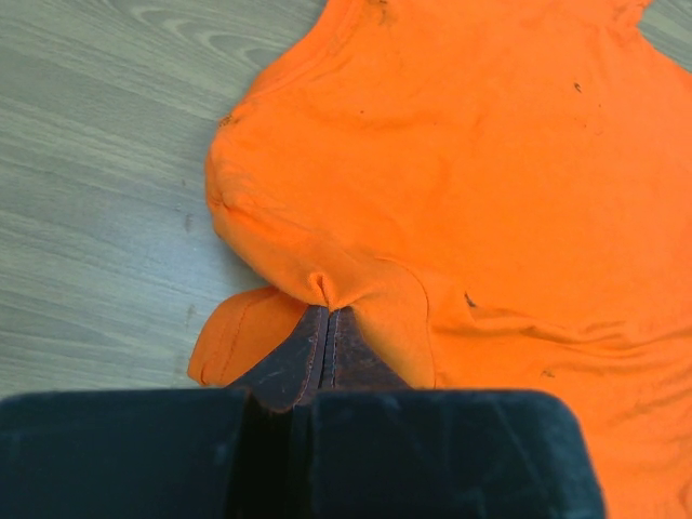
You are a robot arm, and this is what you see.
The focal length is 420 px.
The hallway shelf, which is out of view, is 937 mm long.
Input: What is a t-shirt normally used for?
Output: It is normally worn on the upper body as clothing.
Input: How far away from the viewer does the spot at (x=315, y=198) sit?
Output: 28.5 centimetres
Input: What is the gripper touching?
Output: The gripper is pinching a fold of orange fabric near the sleeve.
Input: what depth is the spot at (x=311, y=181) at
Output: 28.7 centimetres
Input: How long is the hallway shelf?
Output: The hallway shelf is 937 mm long.
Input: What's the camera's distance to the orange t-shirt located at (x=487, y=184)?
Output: 32.9 centimetres
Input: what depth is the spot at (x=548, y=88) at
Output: 36.5 centimetres
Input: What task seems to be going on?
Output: The robot seems to be handling a garment, perhaps to fold or straighten it.
